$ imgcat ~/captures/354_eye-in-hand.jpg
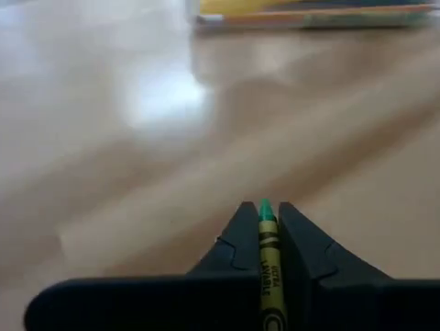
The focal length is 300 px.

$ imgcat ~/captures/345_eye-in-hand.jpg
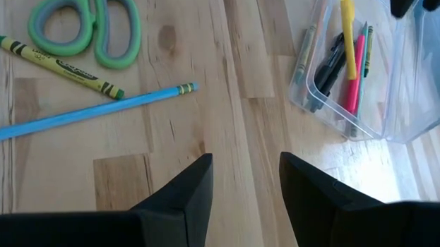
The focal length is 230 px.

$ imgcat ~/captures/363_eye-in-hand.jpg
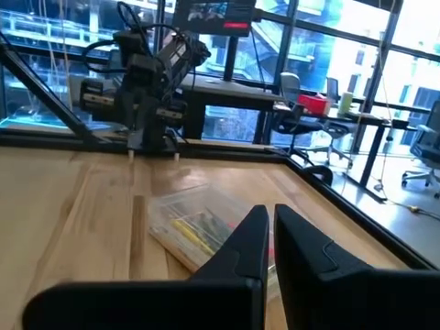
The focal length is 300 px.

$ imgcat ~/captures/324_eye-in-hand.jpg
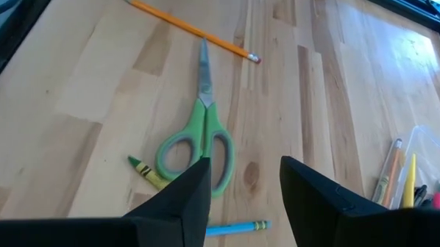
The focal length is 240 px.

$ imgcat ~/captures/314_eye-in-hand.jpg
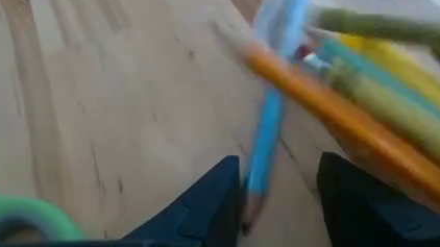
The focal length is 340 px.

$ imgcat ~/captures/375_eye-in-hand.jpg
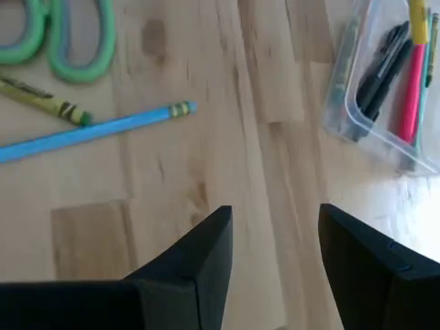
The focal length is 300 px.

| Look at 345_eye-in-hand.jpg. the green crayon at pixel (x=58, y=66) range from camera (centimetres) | 16.5 |
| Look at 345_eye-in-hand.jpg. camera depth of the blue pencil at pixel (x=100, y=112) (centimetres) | 17.3 |
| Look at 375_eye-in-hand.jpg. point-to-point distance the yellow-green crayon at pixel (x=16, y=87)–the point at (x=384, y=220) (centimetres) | 27.8 |
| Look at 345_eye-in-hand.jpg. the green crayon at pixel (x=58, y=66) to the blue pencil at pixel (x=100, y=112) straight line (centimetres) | 4.3 |
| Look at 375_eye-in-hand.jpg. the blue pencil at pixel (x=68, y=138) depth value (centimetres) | 17.0 |
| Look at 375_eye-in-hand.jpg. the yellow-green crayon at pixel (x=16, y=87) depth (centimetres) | 16.5 |
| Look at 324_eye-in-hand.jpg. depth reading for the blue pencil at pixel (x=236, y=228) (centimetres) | 21.9 |
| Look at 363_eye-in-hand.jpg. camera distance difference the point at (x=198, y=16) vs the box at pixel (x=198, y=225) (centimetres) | 77.5 |
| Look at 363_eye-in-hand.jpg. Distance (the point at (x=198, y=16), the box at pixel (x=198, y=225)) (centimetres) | 105.8 |
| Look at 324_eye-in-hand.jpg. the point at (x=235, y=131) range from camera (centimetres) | 26.7 |
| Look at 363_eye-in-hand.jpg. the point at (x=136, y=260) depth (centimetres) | 37.7 |
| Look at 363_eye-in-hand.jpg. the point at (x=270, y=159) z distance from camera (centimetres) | 84.2 |
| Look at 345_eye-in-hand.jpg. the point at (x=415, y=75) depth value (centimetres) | 38.0 |
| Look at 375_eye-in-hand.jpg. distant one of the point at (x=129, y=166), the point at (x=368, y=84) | point at (x=368, y=84) |
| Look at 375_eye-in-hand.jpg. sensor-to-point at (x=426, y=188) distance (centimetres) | 27.1 |
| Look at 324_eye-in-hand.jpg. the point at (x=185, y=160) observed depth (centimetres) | 23.5 |
